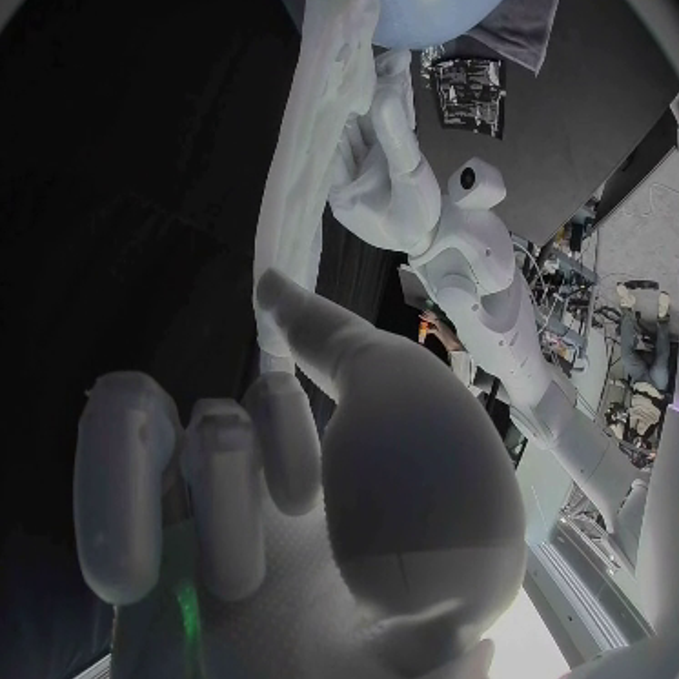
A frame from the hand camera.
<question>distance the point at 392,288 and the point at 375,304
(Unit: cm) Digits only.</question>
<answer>32.1</answer>
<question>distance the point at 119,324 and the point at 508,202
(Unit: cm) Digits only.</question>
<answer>95.7</answer>
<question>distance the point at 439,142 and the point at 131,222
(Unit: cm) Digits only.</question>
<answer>67.0</answer>
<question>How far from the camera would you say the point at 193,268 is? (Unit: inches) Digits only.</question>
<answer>22.0</answer>
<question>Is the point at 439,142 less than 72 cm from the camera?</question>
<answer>Yes.</answer>
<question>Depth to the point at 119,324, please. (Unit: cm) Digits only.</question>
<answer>39.5</answer>
